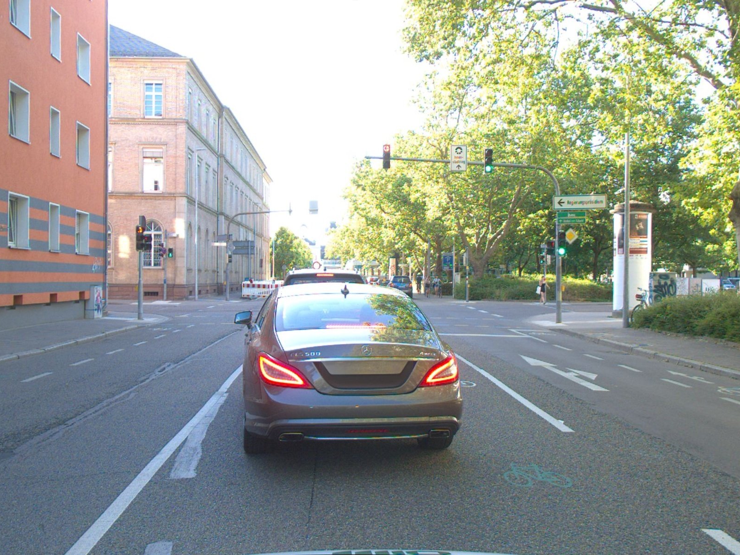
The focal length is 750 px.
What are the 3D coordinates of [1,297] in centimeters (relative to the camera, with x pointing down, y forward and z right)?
(48, 1851, -923)

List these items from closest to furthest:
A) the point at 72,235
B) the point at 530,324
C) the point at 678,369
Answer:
the point at 678,369, the point at 72,235, the point at 530,324

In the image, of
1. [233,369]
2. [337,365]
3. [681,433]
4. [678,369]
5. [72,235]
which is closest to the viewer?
[337,365]

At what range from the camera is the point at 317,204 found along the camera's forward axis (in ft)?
157

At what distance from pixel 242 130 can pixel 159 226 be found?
2194cm

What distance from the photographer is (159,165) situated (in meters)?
44.1

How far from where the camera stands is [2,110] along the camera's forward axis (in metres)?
18.5

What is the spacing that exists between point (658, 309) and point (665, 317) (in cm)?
56

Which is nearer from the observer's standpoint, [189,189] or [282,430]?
[282,430]

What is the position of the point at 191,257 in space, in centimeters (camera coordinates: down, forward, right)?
(-120, 4637, -1116)

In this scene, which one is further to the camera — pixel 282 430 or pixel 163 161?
pixel 163 161

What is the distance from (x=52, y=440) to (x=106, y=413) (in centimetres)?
136

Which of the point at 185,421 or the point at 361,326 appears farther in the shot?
the point at 185,421

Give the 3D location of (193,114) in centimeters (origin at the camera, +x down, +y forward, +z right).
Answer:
(-969, 4638, -1102)

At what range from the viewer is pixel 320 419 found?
18.1 feet

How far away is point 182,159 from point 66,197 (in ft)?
69.8

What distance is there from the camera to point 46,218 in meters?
21.4

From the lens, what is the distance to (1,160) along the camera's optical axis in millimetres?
18486

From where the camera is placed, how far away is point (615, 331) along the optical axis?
69.5 feet

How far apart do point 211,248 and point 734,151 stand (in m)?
40.9

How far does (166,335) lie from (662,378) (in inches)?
499

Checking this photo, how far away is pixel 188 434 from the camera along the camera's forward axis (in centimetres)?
726

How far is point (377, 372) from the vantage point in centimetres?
574
